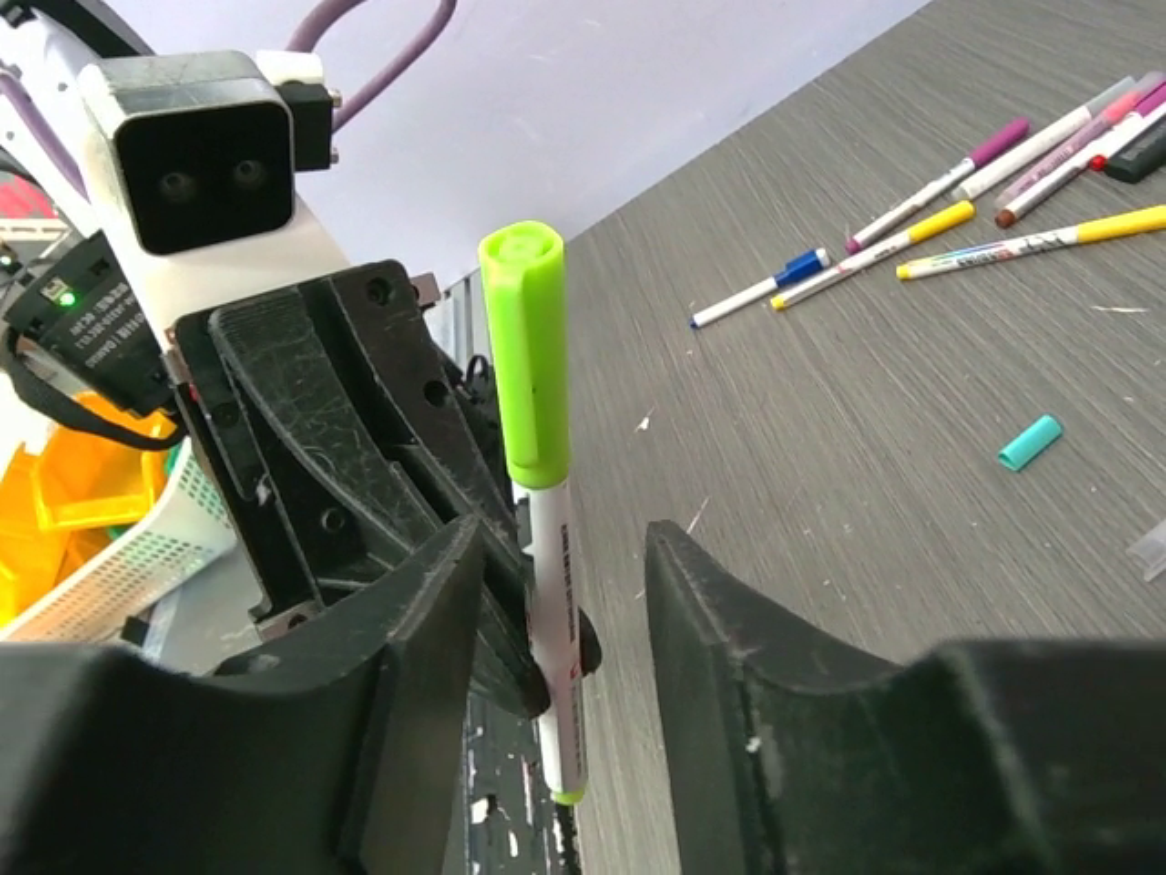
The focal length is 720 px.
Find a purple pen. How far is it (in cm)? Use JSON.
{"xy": [1013, 132], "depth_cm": 49.1}
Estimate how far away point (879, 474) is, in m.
0.41
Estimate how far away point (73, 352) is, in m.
0.23
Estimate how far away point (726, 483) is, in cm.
46.3
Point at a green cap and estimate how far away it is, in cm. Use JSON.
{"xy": [523, 265], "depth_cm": 9.9}
